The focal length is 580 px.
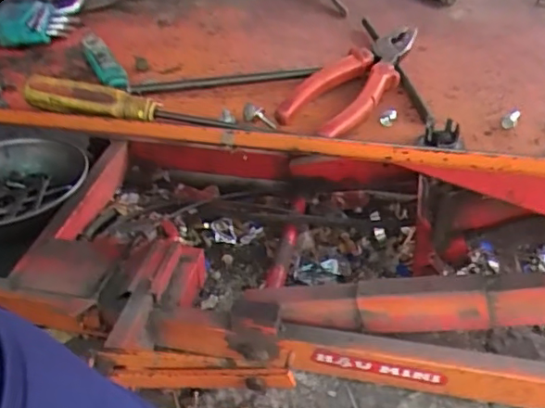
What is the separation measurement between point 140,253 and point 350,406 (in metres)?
0.356

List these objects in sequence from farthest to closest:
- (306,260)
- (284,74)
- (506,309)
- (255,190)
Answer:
(255,190) > (306,260) > (506,309) > (284,74)

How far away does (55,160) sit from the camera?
1061mm

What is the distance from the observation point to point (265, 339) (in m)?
0.734

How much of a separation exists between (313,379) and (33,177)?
0.629 m

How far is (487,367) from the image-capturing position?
0.688 metres

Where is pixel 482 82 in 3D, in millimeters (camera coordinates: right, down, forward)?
(183, -105, 503)

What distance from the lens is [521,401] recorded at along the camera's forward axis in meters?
0.704

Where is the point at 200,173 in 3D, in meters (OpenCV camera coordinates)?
(-0.136, -0.057, 1.090)

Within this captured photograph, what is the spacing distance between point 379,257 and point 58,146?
0.606 meters

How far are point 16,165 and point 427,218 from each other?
29.49 inches

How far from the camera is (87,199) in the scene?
972 mm

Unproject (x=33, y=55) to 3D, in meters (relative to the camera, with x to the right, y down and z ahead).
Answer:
(-0.237, -0.147, 0.573)

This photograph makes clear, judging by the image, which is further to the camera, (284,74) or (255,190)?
(255,190)

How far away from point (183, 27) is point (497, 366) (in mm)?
533

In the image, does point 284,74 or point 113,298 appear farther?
point 113,298

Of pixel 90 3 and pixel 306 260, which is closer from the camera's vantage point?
pixel 90 3

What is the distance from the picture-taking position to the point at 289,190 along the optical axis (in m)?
1.027

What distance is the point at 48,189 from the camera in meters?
1.032

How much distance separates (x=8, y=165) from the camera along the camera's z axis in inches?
42.15

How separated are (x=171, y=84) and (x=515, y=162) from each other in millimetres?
296

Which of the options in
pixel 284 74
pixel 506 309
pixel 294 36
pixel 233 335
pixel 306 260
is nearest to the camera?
pixel 284 74

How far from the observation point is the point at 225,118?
0.465 metres
